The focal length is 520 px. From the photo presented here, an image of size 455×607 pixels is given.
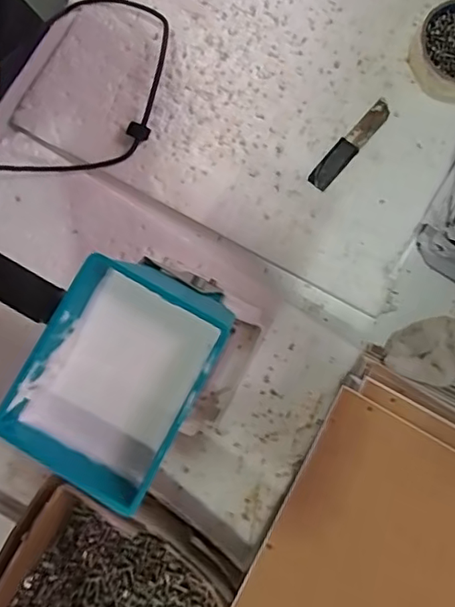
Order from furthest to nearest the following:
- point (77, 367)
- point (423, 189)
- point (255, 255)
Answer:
point (255, 255), point (423, 189), point (77, 367)

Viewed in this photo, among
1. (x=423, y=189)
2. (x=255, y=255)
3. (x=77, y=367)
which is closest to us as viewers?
(x=77, y=367)

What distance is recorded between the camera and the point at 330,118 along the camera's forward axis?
46.0 centimetres

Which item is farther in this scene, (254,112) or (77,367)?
(254,112)

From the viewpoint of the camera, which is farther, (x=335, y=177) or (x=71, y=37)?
(x=71, y=37)

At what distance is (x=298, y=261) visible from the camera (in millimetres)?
470

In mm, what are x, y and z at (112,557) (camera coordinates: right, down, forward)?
(-83, 185, 481)

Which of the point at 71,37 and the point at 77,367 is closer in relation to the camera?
the point at 77,367

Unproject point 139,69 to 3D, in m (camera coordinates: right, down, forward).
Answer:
(-0.086, -0.229, 0.486)

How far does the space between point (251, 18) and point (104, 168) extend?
205 millimetres

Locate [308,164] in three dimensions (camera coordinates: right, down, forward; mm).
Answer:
(75, -130, 465)

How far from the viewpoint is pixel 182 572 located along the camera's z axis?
1.581 ft

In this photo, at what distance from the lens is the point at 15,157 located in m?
0.510

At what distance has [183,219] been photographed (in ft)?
1.632

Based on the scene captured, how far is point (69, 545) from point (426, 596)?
0.285 m

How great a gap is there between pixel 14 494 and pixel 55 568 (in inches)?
2.76

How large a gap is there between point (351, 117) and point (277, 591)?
35.9 centimetres

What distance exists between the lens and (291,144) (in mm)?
467

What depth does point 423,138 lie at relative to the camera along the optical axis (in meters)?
0.447

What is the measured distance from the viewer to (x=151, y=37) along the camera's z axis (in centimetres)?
48.7

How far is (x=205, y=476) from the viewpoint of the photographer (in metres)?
0.490

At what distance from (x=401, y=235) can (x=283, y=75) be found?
7.47 inches

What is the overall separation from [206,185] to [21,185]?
6.83 inches
